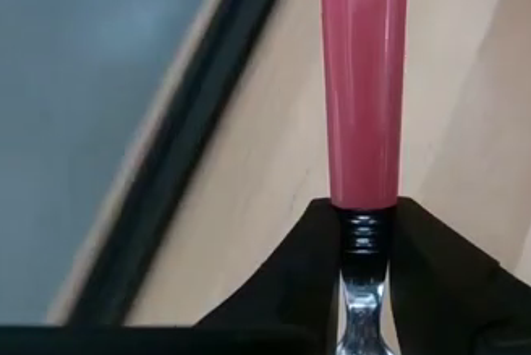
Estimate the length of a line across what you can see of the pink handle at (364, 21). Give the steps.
True size ≈ 1.5 cm
Endpoints: (322, 21), (403, 21)
Apparent size = 403 − 322 = 81 px
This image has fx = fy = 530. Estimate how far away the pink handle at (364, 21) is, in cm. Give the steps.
Distance from the camera = focal length × true size / apparent size = 530 × 1.5 / 81 = 9.8 cm
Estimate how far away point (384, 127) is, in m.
0.098
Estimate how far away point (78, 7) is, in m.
1.305
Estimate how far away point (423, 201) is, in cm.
22.6
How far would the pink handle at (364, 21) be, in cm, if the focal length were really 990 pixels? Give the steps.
Distance from the camera = focal length × true size / apparent size = 990 × 1.5 / 81 = 18.3 cm
